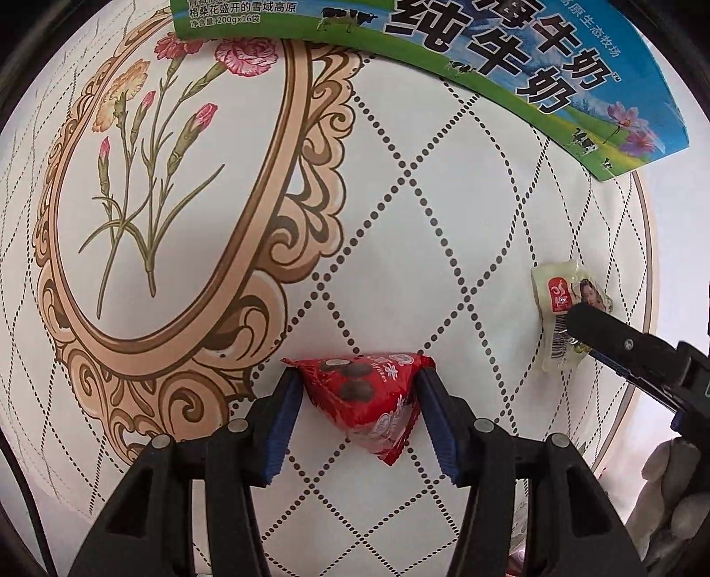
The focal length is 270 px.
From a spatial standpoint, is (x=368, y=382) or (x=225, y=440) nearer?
(x=225, y=440)

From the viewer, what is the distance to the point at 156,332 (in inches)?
3.96

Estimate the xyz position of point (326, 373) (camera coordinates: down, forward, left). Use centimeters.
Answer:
(3.0, 10.3, 1.0)

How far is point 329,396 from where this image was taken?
97mm

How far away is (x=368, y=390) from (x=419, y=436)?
0.194 feet

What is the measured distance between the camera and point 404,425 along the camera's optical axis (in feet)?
0.355

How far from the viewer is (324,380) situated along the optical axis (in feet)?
0.328

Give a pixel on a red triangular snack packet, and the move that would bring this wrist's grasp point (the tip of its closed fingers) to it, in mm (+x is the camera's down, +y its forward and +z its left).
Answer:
(360,400), offset (4, -36, -4)

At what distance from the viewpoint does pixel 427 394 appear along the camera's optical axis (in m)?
0.095

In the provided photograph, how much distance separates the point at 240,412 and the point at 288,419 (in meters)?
0.036

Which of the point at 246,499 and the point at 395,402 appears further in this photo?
the point at 395,402

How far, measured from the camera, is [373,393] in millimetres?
96

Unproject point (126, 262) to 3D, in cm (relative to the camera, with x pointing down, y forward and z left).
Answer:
(-1.6, 9.5, 10.6)

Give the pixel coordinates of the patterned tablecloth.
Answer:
(444,200)

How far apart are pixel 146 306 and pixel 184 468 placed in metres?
0.077

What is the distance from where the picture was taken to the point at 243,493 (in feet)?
0.160

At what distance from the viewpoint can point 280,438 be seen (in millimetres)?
80

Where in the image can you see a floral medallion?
(155, 200)

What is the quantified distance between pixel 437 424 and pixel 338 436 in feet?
0.190

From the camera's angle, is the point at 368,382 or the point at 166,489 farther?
the point at 368,382
